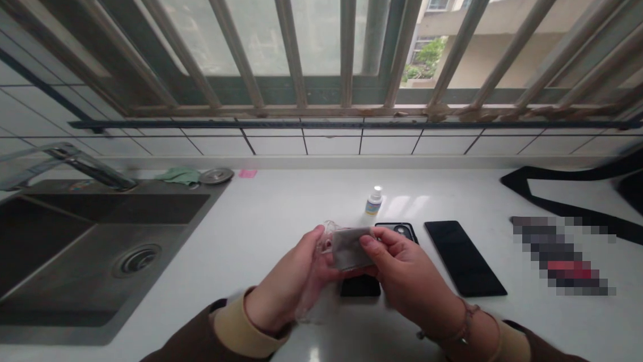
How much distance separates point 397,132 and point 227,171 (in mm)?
492

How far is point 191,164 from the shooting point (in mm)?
568

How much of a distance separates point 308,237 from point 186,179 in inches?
18.32

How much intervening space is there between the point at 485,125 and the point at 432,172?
18.9 cm

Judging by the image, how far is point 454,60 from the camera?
1.018 feet

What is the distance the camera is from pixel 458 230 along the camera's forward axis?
349 mm

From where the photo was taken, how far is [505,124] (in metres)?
0.394

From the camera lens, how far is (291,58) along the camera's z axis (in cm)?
34.0

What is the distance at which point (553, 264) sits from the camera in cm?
29.6

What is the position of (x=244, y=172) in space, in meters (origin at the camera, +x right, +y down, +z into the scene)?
(-0.227, -0.034, 0.567)

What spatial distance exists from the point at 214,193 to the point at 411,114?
54.5 centimetres

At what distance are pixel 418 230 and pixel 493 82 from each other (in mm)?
435

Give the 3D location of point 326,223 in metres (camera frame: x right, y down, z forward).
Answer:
(0.009, 0.085, 0.280)

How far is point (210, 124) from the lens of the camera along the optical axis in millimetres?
463

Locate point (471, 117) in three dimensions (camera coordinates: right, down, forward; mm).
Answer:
(347, -195, 384)

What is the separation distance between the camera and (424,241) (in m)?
0.343

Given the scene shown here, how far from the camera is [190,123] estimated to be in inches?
18.41

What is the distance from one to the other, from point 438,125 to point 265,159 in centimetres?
47.0
